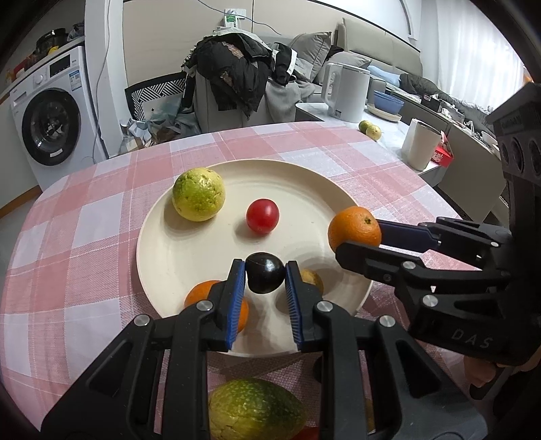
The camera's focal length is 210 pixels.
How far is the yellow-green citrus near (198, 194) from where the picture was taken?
Approx. 6 inches
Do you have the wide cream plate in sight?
Yep
